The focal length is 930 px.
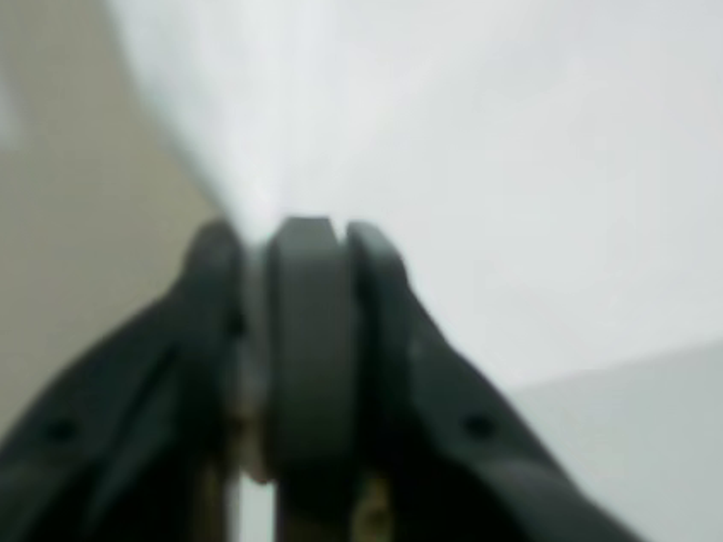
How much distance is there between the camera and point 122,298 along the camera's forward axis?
141 millimetres

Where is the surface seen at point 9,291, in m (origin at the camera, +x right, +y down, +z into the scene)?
(-0.054, 0.003, 0.139)

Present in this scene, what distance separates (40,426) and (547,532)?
46mm

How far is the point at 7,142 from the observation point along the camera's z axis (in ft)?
0.434

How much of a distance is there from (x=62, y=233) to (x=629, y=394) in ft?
0.309

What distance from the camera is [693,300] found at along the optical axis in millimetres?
154

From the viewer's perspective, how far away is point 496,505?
7.6 centimetres

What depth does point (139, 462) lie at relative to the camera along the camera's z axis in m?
0.081

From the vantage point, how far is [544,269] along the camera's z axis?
15.2 cm

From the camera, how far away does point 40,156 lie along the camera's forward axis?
0.437ft

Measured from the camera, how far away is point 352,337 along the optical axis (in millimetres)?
99

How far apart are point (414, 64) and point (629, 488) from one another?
0.259 ft

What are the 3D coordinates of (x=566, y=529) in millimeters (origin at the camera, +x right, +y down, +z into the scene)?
(16, 20, 73)

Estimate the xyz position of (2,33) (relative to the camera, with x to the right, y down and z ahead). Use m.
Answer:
(-0.050, -0.033, 0.128)

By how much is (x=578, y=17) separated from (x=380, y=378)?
7.7cm

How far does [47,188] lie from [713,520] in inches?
4.79

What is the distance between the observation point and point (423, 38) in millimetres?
139
